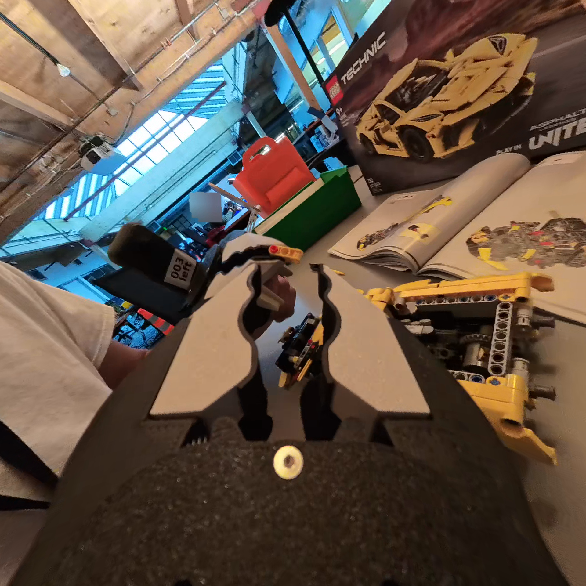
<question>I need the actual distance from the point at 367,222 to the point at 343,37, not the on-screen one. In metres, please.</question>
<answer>Best guess: 6.70 m.</answer>
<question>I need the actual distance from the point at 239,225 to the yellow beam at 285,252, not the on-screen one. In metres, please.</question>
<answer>Best guess: 3.16 m.</answer>
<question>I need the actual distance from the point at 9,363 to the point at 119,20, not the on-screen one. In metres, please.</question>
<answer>Best guess: 4.97 m.</answer>
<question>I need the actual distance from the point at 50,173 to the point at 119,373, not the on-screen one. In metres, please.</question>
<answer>Best guess: 5.58 m.</answer>
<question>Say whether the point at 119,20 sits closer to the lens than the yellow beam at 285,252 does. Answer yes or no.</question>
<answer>No.</answer>
